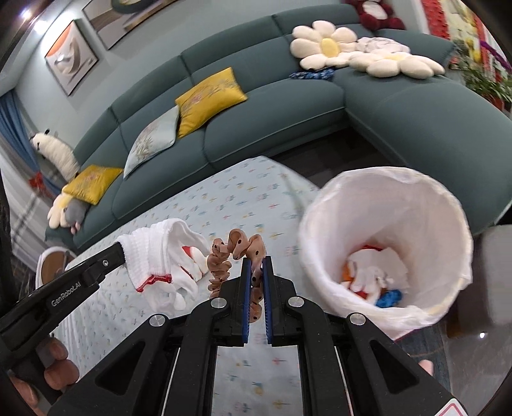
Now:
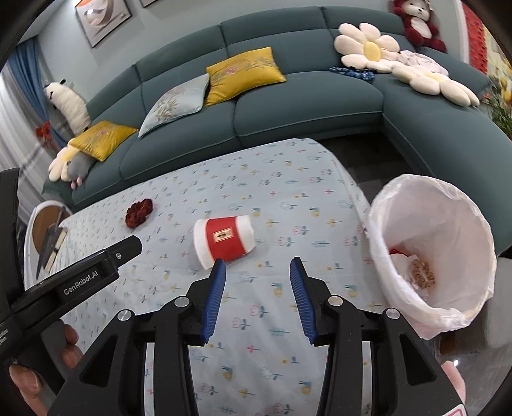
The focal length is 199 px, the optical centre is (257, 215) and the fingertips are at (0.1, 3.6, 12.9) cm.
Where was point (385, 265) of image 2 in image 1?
[314, 271]
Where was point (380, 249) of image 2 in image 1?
[308, 257]
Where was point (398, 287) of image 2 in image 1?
[331, 292]
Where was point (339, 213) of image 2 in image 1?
[281, 225]
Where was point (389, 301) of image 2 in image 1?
[331, 307]
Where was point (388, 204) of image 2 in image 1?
[330, 207]
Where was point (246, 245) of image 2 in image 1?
[201, 269]
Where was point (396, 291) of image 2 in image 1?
[329, 297]
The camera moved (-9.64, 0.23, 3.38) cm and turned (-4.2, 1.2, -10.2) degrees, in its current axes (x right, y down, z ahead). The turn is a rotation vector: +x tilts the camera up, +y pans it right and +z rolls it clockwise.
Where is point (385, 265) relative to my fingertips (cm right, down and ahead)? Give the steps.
In image 1: (314, 271)
Lens distortion: too large to triangulate
Depth: about 18.8 cm
Right of the camera: about 14.6 cm
Down from the camera: about 5.7 cm
Offset = (right, down, depth) - fingertips = (14.6, 5.7, 18.8) - (0.1, 3.6, 12.9) = (14.5, 2.1, 5.9) cm
Between the fingers? no
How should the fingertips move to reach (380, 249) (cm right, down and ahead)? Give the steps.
In image 1: (308, 257)
Lens distortion: too large to triangulate
Depth: about 20.0 cm
Right of the camera: about 14.5 cm
Down from the camera: about 4.1 cm
Offset = (right, down, depth) - fingertips = (14.5, 4.1, 20.0) - (0.1, 3.6, 12.9) = (14.4, 0.5, 7.1) cm
Between the fingers? no
